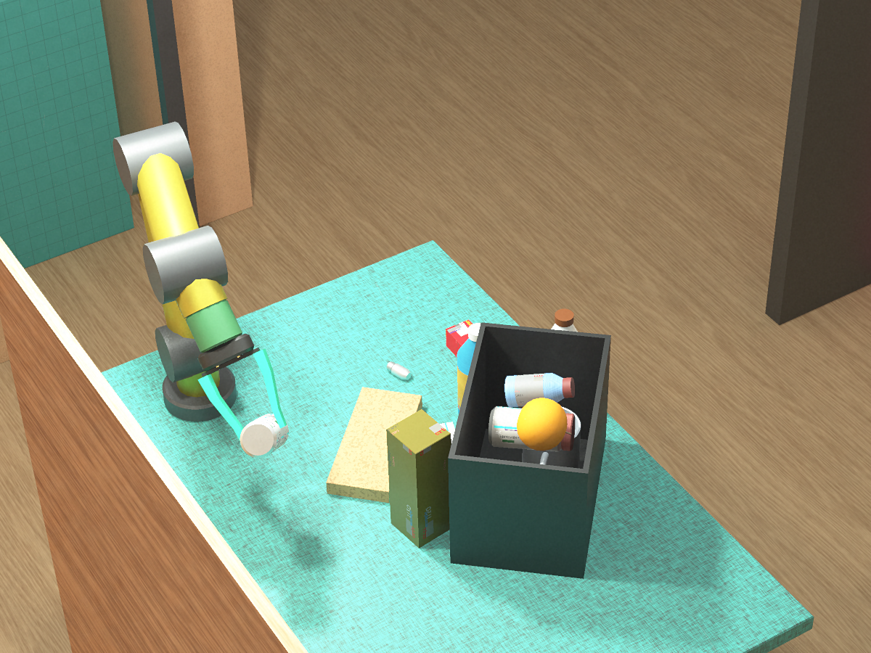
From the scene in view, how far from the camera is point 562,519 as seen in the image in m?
2.87

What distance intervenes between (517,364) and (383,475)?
27.0cm

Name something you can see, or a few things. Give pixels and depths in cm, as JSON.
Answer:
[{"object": "bottle", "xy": [537, 388], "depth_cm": 296.3}, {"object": "plug", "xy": [398, 371], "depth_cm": 327.6}]

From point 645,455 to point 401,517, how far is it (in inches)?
16.40

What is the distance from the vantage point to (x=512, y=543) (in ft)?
9.59

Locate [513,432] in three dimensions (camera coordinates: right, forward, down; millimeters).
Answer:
(116, 2965, 157)

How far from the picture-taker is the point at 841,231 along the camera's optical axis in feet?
15.10

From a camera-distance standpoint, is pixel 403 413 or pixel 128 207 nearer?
pixel 403 413

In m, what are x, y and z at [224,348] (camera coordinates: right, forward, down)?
(-0.305, 2.876, 0.032)

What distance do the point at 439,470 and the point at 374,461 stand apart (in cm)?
20.4

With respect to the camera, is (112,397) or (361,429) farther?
(361,429)

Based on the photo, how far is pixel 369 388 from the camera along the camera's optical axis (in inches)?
127.29

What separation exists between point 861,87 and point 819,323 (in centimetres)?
62.1

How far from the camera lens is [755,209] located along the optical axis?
5.03 meters

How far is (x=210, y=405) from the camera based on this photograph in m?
3.20

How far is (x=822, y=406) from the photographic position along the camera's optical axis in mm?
4473

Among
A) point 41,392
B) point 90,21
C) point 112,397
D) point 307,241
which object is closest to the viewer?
point 112,397

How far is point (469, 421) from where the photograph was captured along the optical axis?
296.5 centimetres
